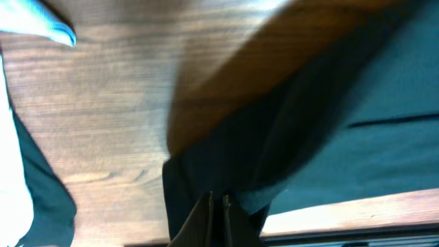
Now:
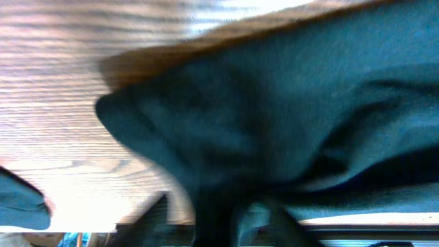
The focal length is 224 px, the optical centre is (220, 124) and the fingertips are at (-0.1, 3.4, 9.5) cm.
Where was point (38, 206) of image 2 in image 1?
[71, 219]
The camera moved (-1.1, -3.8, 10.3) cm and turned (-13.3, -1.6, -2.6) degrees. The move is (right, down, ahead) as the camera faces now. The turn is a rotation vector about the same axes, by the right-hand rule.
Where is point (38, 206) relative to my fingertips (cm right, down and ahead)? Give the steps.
Match in image 1: (71, 219)
Lens distortion: small
Without the rotation = (71, 219) rotated by (13.3, 1.6, 2.6) degrees = (86, 155)
Parallax in y = 155 − 206 = -51 px
Pixels from centre = 155 − 124 = 31 px
Depth = (focal length × move down − pixels from centre × move ahead) ÷ parallax = (224 × (-3.8) − 31 × 10.3) ÷ (-51) = (-851.2 − 319.3) ÷ (-51) = -1170.5 ÷ (-51) = 23.0 cm
Right of the camera ≈ -19.0 cm
Down from the camera ≈ 8.5 cm
Offset = (right, down, depth) − fingertips = (-19.0, 8.5, 23.0) − (-0.1, 3.4, 9.5) = (-18.9, 5.1, 13.5) cm
Between the fingers? no
